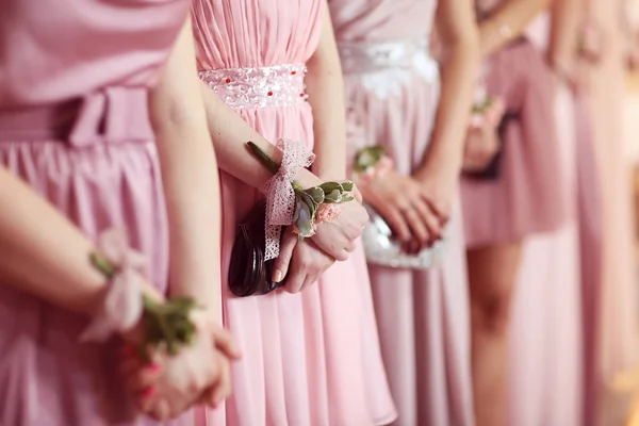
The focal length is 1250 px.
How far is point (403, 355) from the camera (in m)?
1.96
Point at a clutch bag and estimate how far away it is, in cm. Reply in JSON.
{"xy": [251, 257], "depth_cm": 158.6}
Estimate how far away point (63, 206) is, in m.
1.38
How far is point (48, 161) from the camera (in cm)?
137.1
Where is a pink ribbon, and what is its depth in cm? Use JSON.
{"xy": [283, 192], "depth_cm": 156.6}
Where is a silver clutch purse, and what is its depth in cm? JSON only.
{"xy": [393, 248], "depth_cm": 192.4}
